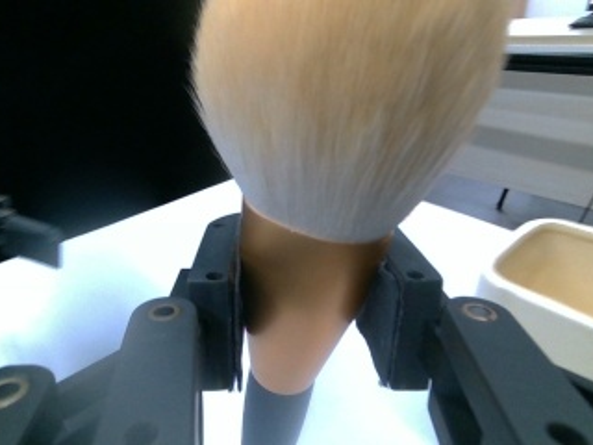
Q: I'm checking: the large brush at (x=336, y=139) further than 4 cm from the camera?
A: Yes
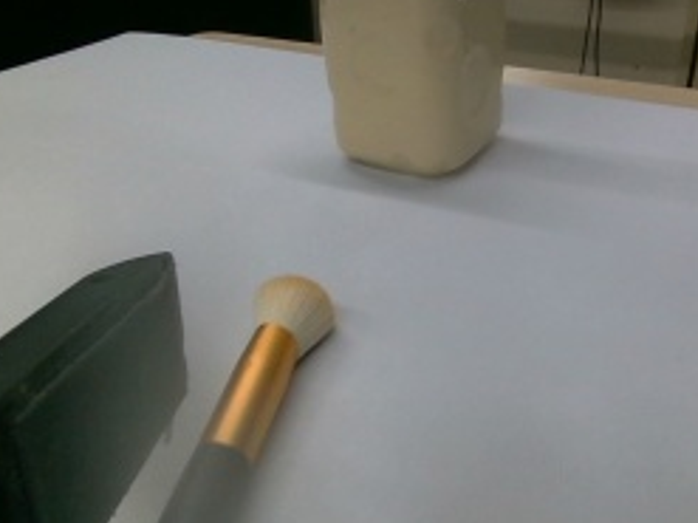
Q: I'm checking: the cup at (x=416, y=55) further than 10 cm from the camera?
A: Yes
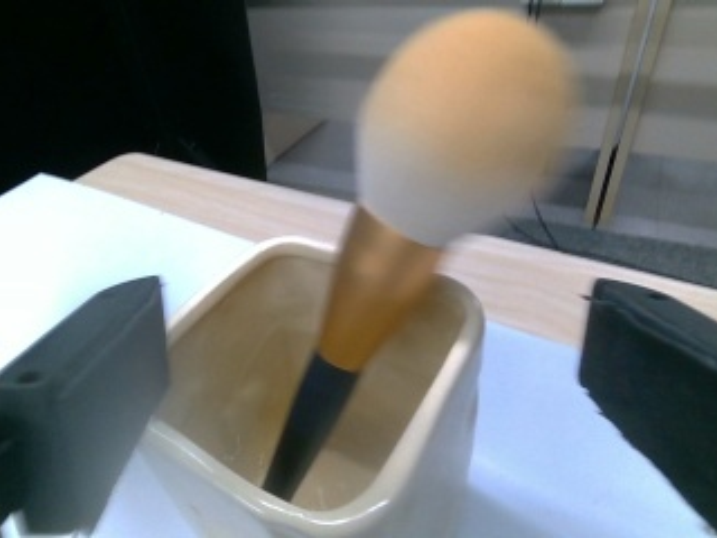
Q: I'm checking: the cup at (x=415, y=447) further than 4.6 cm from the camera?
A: Yes
